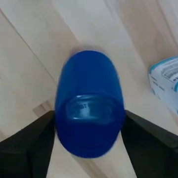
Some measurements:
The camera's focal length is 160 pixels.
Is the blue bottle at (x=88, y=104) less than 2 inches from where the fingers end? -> yes
